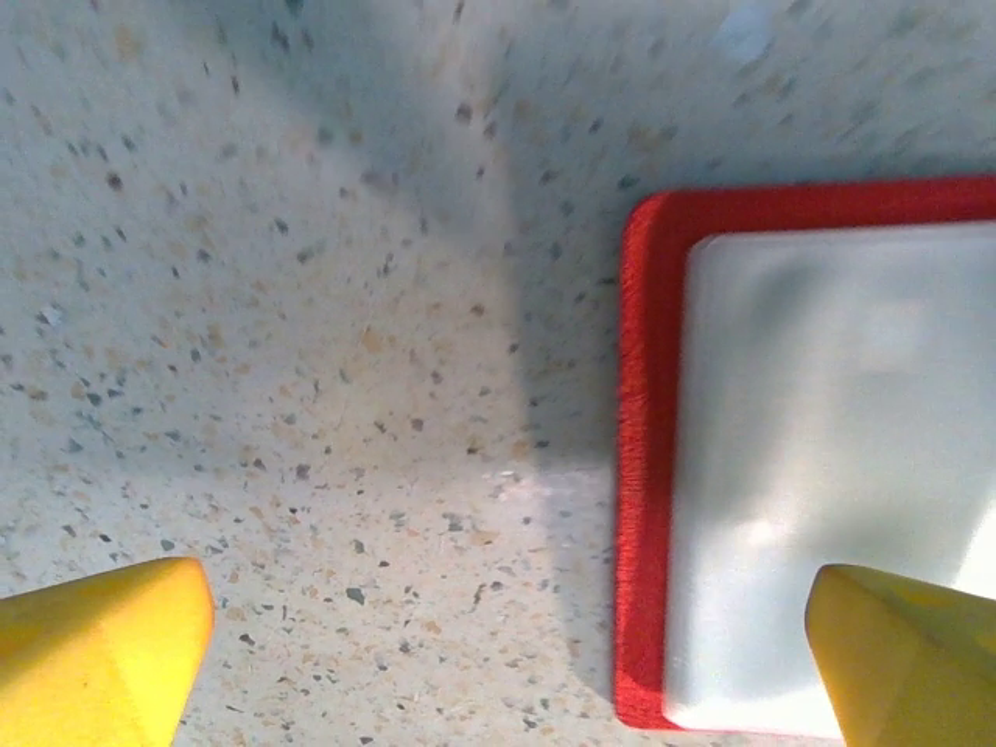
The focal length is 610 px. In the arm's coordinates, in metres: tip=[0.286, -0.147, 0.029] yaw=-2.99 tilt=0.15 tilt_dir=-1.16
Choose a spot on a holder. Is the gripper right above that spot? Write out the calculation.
Holder: at (651, 467)
Spot straight below the gripper: (511, 521)
Error right in the image: about 0.024 m
Error up in the image: about 0.013 m
Image right, in the arm's axes = (cos(yaw), sin(yaw)) = (cos(-2.99), sin(-2.99)) = (-0.989, -0.151)
Image up, in the arm's axes = (-sin(yaw), cos(yaw)) = (0.151, -0.989)
Move = error right * image right + error up * image up = 0.024 * (-0.989, -0.151) + 0.013 * (0.151, -0.989) = (-0.022, -0.016) m
Goal = tip + move = (0.286, -0.147) + (-0.022, -0.016) = (0.264, -0.163) m
Length of the move = sqrt((-0.022)^2 + (-0.016)^2) = 0.027 m
Lined up (within 0.02 m)? 0.027 >= 0.02, so no
